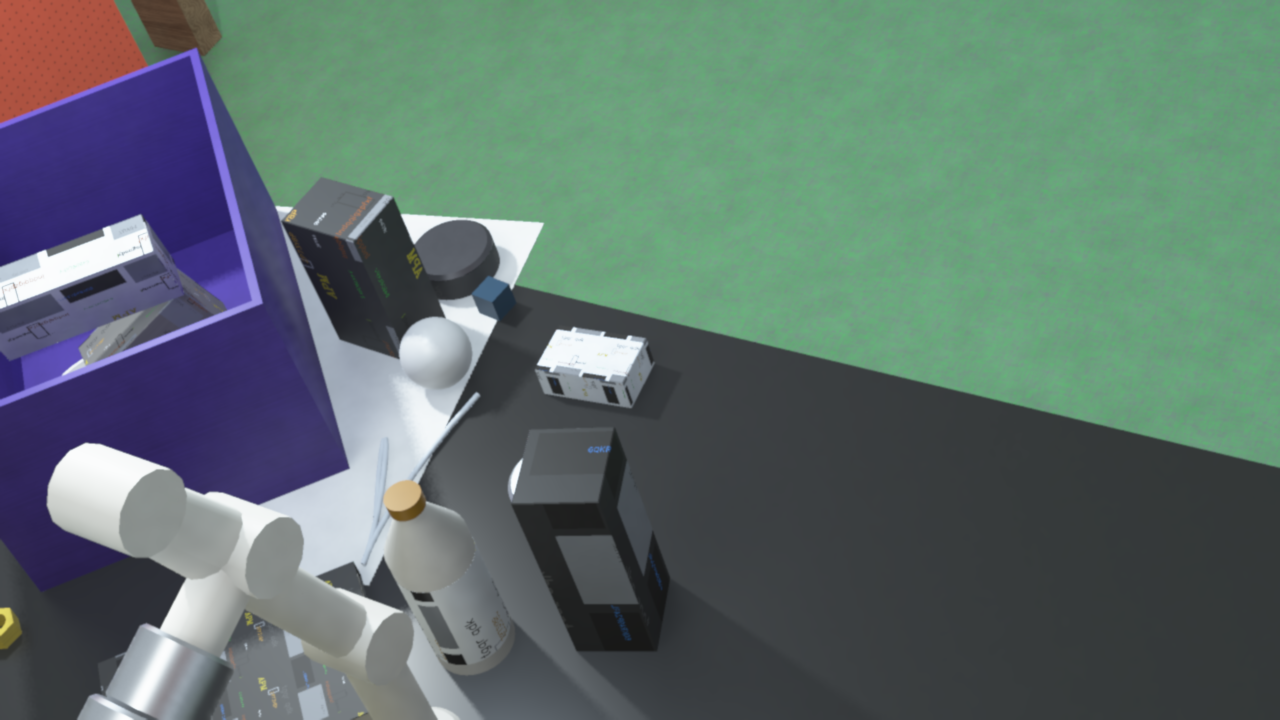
How far back from the lens is the ball at (435,353) in m?
1.79 metres

From this vantage point, how far off is the box at (595,366) in m?
1.77 metres

Can you tell how far pixel (942,18) is from the camera in m?
3.39 metres

Where along the depth axis is pixel (394,268), counting from the camera in m?
1.82 metres

For this image, determine the depth of pixel (505,466). [m]
1.76 metres

